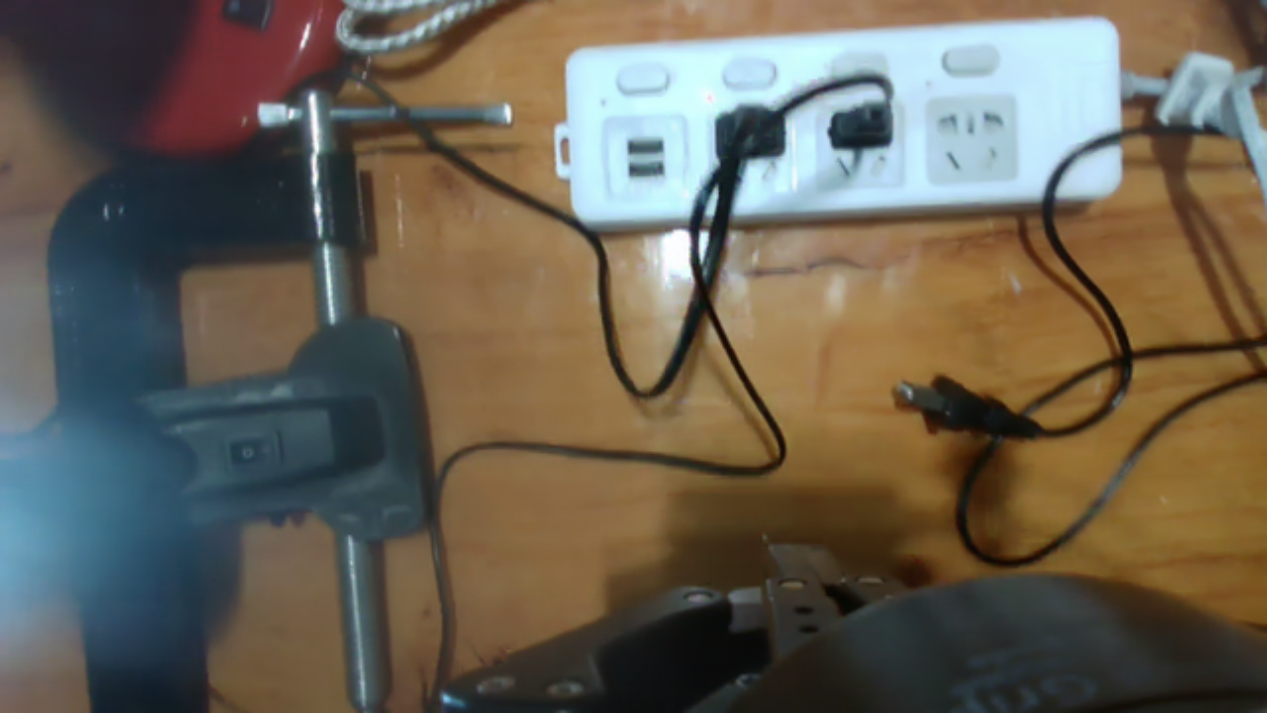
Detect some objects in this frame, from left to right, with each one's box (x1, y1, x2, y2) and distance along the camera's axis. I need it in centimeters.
black metal clamp: [48, 89, 432, 713], 35.9 cm
red round object: [127, 0, 342, 156], 36.8 cm
white power strip: [554, 18, 1122, 230], 34.6 cm
black power plug: [715, 105, 786, 160], 34.8 cm
black power plug: [828, 101, 895, 151], 33.2 cm
black power plug: [893, 376, 1043, 440], 36.5 cm
white plug: [1156, 53, 1267, 204], 33.5 cm

